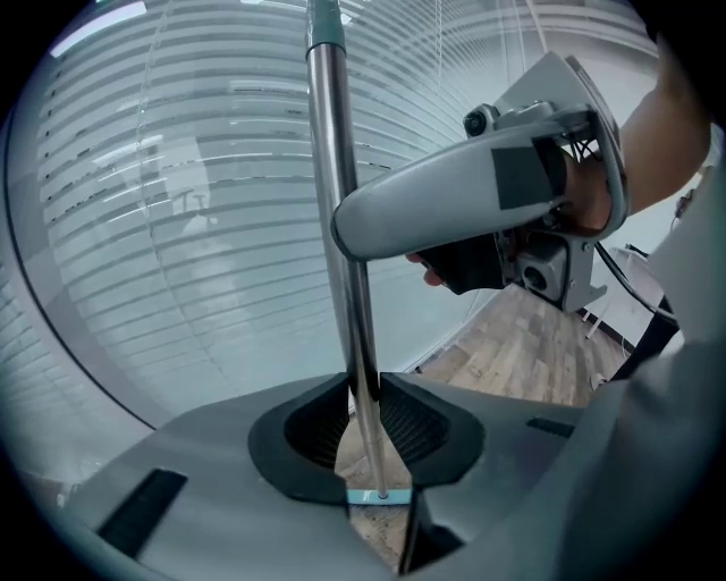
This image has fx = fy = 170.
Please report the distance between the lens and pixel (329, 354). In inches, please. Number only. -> 12.6
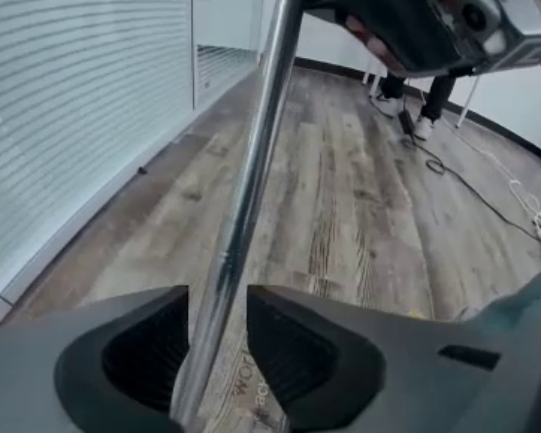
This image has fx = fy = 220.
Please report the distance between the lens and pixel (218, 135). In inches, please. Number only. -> 30.6
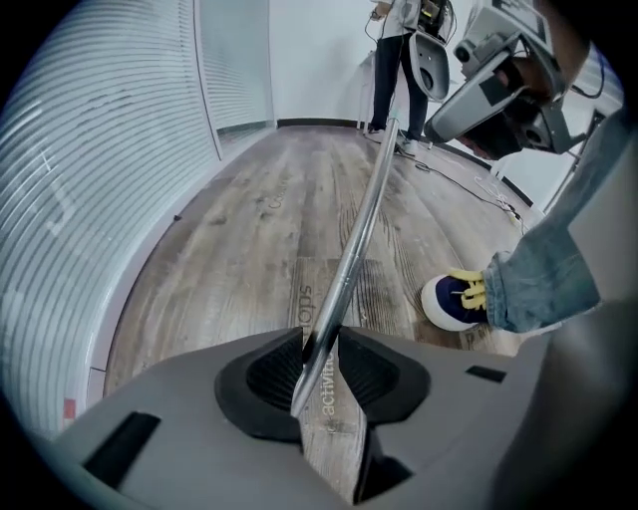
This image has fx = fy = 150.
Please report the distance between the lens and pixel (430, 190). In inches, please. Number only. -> 20.7
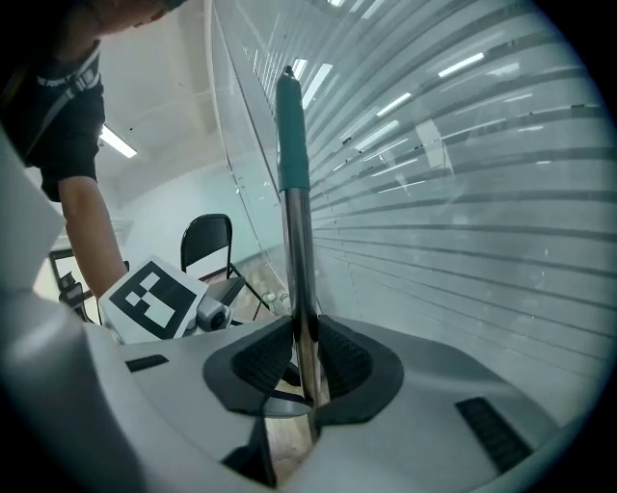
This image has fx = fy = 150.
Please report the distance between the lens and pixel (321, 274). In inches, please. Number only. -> 17.1
